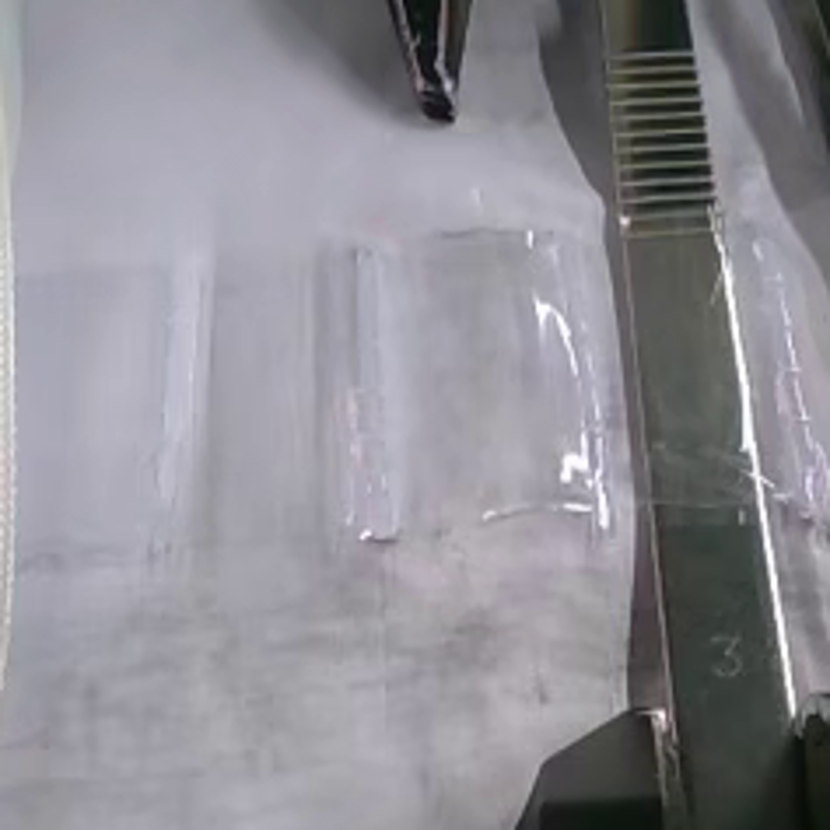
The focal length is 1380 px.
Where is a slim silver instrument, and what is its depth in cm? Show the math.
Location: (698, 478)
Endpoints: (634, 366), (745, 355)
Span in the image = √((745 − 634)² + (366 − 355)²) = 112 px
True span ≈ 1.0 cm
Depth = focal length × true span ÷ span in the image = 1380 × 1.0 ÷ 112 = 12.3 cm
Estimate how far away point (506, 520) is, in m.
0.12
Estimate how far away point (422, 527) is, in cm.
11.5
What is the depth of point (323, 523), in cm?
11.5
